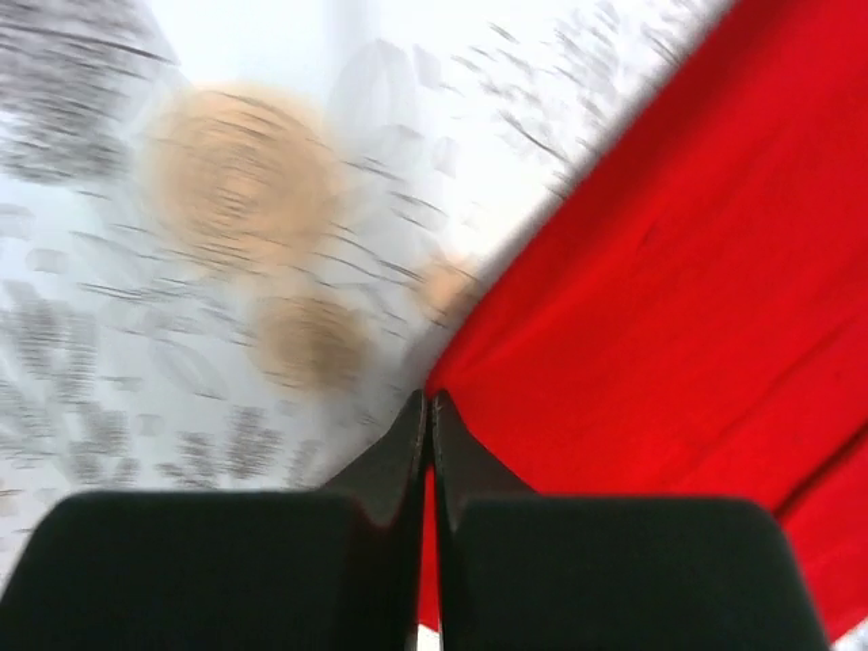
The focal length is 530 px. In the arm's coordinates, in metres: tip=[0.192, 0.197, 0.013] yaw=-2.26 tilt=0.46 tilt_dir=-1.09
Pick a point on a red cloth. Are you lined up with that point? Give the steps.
Red cloth: pixel (670, 345)
Where the gripper would land: (429, 399)
Gap right in the image ≈ 0.071 m
Gap up in the image ≈ 0.012 m
Image right, in the arm's axes = (cos(yaw), sin(yaw)) = (cos(-2.26), sin(-2.26)) = (-0.636, -0.772)
Image up, in the arm's axes = (-sin(yaw), cos(yaw)) = (0.772, -0.636)
Move = gap right × image right + gap up × image up = 0.071 × (-0.636, -0.772) + 0.012 × (0.772, -0.636) = (-0.036, -0.062) m
New position = tip + move = (0.192, 0.197) + (-0.036, -0.062) = (0.156, 0.135) m
Distance to move = √((-0.036)² + (-0.062)²) = 0.072 m
Lined up (within 0.02 m)? 0.072 ≥ 0.02, so no
